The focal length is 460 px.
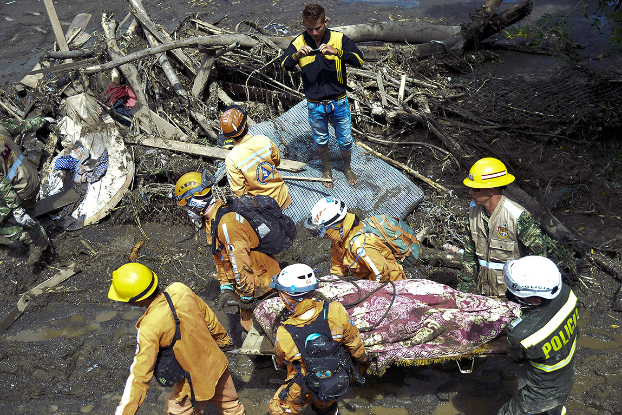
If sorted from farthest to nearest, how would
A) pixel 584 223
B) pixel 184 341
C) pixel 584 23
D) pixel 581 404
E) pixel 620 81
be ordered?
1. pixel 584 23
2. pixel 620 81
3. pixel 584 223
4. pixel 581 404
5. pixel 184 341

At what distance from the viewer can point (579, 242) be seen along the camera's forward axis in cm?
514

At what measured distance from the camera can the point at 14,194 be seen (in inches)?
229

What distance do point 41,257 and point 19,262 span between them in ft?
1.30

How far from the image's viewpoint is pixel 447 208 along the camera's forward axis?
6.05 m

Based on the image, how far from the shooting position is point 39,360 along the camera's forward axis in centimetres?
492

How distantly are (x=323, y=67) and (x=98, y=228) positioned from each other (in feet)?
12.9

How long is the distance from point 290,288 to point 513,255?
6.29ft

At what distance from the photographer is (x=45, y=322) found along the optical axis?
17.7 feet

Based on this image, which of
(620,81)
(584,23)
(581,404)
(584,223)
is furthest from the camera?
(584,23)

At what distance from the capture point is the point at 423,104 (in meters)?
7.36

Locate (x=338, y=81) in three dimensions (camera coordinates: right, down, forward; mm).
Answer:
(343, -1591, 5821)

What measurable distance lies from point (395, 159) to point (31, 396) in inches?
212

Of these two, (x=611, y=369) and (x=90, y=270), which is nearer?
(x=611, y=369)

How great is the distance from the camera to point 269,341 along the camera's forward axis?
159 inches

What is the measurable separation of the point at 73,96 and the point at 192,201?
14.7 feet

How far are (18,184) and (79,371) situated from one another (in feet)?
8.92

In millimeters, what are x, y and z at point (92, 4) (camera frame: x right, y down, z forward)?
(-6349, -5893, 13294)

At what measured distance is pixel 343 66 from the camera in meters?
5.77

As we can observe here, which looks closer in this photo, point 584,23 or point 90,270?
point 90,270

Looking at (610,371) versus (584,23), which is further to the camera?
(584,23)

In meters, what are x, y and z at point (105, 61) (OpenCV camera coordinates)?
(-3.61, -2.56, 8.04)

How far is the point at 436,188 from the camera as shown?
637 centimetres
